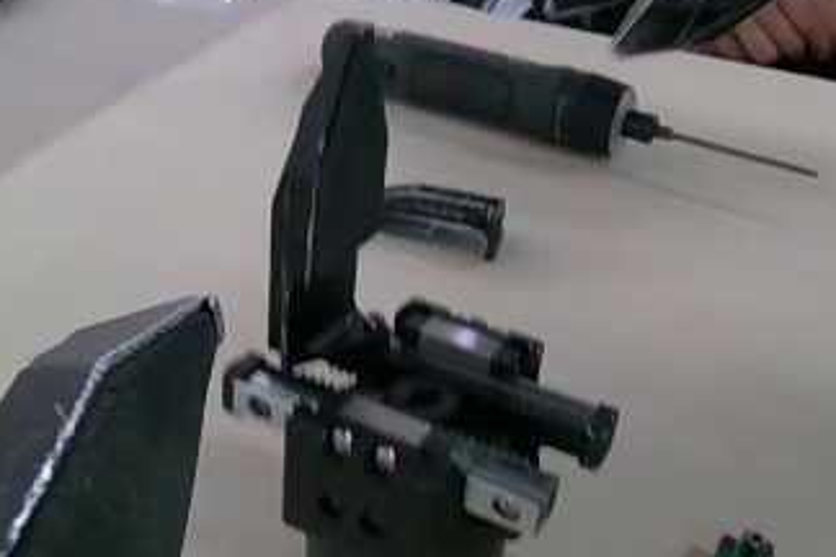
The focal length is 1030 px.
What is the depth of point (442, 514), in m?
0.208
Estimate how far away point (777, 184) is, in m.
0.508
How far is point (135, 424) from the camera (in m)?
0.080
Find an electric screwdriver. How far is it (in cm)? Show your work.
Position in the image: (504, 96)
Edge pixels: (585, 152), (605, 74)
Size in pixels = sqrt((605 - 585)^2 + (152 - 74)^2) = 81 px
Actual size: about 4.1 cm
Depth = focal length * actual size / size in pixels = 1030 * 4.1 / 81 = 52.1 cm
